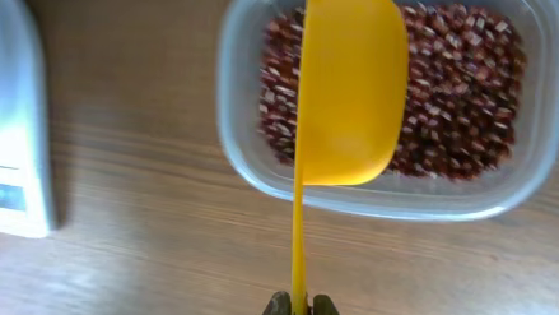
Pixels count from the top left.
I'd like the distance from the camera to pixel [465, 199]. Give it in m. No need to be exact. around 0.18 m
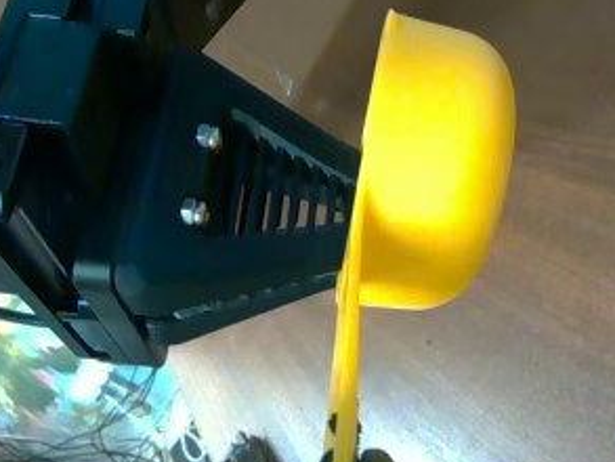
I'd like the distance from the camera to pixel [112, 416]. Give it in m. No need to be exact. around 2.69 m
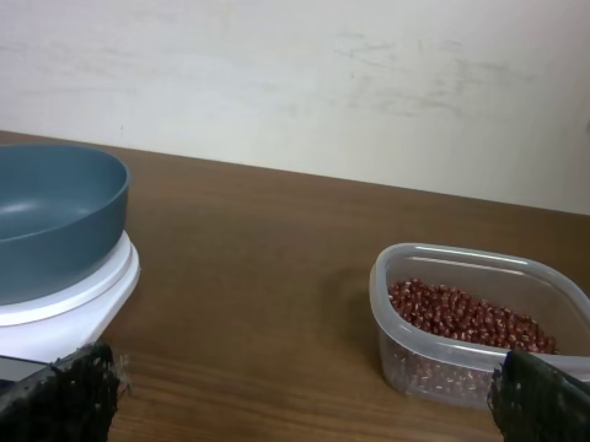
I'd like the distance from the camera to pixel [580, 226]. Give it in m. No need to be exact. around 0.56 m
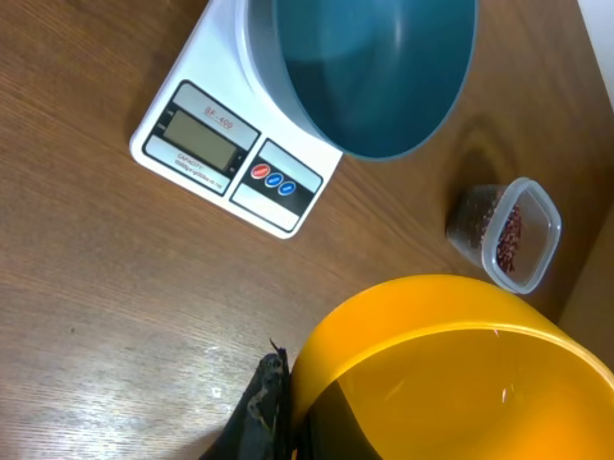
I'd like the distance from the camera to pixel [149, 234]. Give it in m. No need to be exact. around 0.30 m
